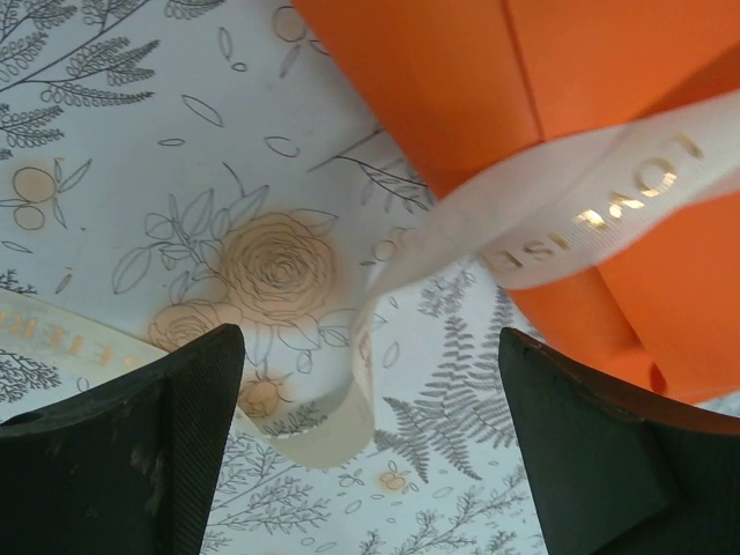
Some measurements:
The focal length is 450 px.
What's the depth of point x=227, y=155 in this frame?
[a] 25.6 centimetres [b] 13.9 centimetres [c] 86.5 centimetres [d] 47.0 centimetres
b
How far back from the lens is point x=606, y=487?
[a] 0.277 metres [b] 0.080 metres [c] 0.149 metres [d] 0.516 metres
b
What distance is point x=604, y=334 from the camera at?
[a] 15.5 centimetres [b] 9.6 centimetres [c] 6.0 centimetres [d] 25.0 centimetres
a
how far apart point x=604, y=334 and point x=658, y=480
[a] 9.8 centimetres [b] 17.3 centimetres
a
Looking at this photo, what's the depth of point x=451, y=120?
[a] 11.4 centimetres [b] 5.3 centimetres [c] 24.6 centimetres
a
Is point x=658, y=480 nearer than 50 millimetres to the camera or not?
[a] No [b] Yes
a
